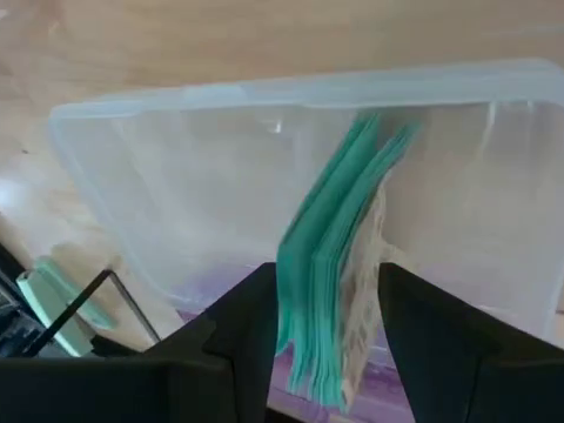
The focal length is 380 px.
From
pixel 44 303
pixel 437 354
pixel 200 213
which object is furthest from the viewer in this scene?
pixel 44 303

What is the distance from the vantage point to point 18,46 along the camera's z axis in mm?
208

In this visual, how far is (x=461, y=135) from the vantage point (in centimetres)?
12.9

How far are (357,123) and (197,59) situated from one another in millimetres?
74

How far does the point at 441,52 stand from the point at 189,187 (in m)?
0.149

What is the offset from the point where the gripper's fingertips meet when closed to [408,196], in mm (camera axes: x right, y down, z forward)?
(38, -26, 46)

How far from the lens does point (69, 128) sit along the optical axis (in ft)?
0.781

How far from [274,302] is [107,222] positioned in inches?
9.76

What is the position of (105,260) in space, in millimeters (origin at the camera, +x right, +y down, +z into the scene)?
(-163, 45, 355)

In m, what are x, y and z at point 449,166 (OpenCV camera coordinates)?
(0.062, -0.017, 0.139)

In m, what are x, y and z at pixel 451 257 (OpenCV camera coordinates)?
(0.076, 0.021, 0.166)

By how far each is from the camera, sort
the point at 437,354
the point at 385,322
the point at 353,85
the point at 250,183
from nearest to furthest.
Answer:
the point at 437,354, the point at 385,322, the point at 353,85, the point at 250,183

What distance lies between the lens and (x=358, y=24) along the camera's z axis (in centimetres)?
12.2

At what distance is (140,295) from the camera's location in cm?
37.4

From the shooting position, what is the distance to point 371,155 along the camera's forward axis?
0.418 feet

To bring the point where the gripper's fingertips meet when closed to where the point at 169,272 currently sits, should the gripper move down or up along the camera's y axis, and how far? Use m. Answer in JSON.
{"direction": "down", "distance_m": 0.028}

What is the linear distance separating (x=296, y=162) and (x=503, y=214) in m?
0.086

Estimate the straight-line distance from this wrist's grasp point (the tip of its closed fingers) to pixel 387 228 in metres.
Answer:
0.072

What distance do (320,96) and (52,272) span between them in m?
0.405

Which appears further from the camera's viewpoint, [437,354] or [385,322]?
[385,322]

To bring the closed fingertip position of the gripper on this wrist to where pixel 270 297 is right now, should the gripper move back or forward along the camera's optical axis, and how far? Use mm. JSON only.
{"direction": "back", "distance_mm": 21}

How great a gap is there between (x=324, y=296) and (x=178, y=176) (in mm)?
140

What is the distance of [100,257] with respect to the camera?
35.5cm

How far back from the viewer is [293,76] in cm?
14.5

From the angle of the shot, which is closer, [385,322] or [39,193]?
[385,322]

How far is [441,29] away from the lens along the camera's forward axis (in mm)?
112

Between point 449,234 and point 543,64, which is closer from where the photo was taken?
point 543,64
